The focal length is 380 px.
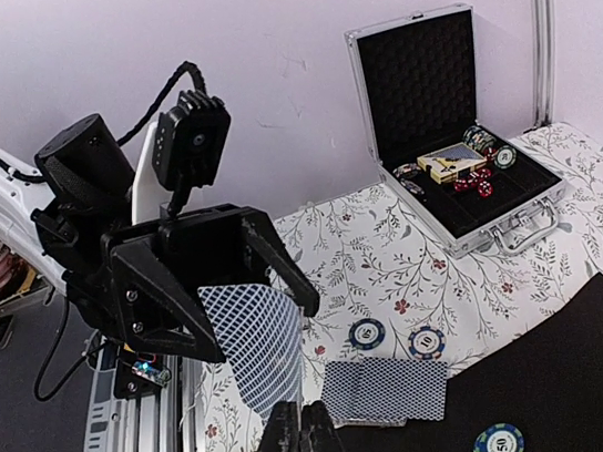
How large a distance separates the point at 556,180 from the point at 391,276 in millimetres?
271

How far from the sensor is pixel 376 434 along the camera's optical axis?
12.23 inches

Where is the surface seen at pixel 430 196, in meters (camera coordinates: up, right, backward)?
(0.041, 0.184, -0.516)

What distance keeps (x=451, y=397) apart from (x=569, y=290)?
0.187 metres

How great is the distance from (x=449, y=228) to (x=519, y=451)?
0.269 m

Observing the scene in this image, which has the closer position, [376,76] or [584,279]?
[584,279]

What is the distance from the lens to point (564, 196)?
1.483 ft

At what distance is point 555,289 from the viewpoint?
0.359 m

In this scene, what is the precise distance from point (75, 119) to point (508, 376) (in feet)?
2.180

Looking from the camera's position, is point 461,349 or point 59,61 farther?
point 59,61

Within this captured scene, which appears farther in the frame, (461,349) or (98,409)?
(98,409)

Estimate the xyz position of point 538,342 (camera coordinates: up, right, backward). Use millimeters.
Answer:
(-119, 240, -319)

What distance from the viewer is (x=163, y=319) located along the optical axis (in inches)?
7.79

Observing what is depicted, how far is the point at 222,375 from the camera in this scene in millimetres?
409

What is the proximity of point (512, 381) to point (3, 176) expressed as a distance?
0.537 m

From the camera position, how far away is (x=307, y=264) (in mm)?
505

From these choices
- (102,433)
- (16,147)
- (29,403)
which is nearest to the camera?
(102,433)

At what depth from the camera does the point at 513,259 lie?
409 millimetres

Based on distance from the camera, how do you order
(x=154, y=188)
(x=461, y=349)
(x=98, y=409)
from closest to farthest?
(x=154, y=188)
(x=461, y=349)
(x=98, y=409)

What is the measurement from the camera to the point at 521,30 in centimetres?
52.3

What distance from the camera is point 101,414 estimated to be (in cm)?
39.6

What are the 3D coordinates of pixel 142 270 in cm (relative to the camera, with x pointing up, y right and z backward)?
(-2.2, -7.9, -17.5)

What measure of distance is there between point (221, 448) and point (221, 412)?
0.042 m
